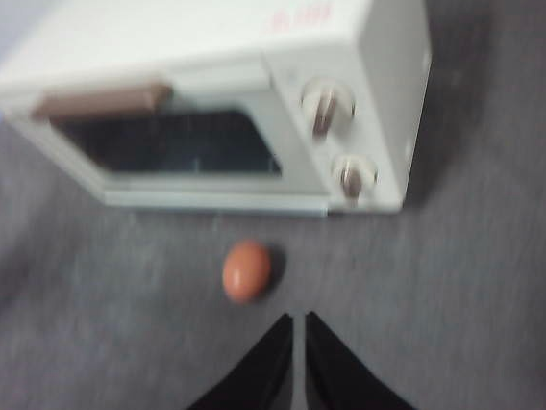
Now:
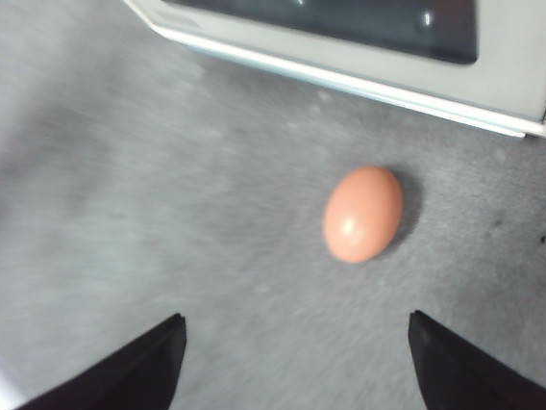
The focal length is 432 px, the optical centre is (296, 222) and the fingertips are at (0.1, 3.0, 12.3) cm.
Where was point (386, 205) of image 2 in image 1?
[259, 263]
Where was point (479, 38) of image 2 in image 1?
[278, 159]
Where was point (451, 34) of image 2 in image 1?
[263, 161]
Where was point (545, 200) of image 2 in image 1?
[350, 243]
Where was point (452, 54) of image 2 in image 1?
[269, 172]
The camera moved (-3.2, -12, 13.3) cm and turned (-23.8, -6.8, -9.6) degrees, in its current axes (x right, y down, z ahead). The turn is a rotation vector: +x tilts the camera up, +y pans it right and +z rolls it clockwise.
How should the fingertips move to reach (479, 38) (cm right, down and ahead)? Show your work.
Same point in image 1: (278, 159)
Lens distortion: small
With the camera's turn undone = (278, 159) rotated by (23.8, 6.8, 9.6) degrees = (361, -47)
Parallax in x = 361 − 479 = -118 px
Pixels from centre = 361 − 296 = 65 px
Depth = (focal length × move right − pixels from centre × move ahead) ÷ parallax = (432 × (-3.2) − 65 × 13.3) ÷ (-118) = (-1382.4 − 864.5) ÷ (-118) = -2246.9 ÷ (-118) = 19.0 cm
Right of the camera ≈ 7.9 cm
Down from the camera ≈ -8.0 cm
From the fingertips = (right, down, depth) − fingertips = (7.9, -8.0, 19.0) − (0.1, 3.0, 12.3) = (7.8, -11.0, 6.7) cm
Between the fingers? no
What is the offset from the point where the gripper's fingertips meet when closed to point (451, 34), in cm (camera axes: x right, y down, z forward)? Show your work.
Same point in image 1: (263, 161)
Lens distortion: small
With the camera's turn undone = (263, 161) rotated by (23.8, 6.8, 9.6) degrees = (343, -47)
Parallax in x = 343 − 451 = -108 px
Pixels from centre = 343 − 296 = 47 px
Depth = (focal length × move right − pixels from centre × move ahead) ÷ parallax = (432 × (-3.2) − 47 × 13.3) ÷ (-108) = (-1382.4 − 625.1) ÷ (-108) = -2007.5 ÷ (-108) = 18.6 cm
Right of the camera = (x − centre x) × depth ÷ focal length = (451 − 296) × 18.6 ÷ 432 = 6.7 cm
Down from the camera = (y − centre y) × depth ÷ focal length = (34 − 222) × 18.6 ÷ 432 = -8.1 cm
From the fingertips = (right, down, depth) − fingertips = (6.7, -8.1, 18.6) − (0.1, 3.0, 12.3) = (6.6, -11.1, 6.3) cm
Between the fingers? no
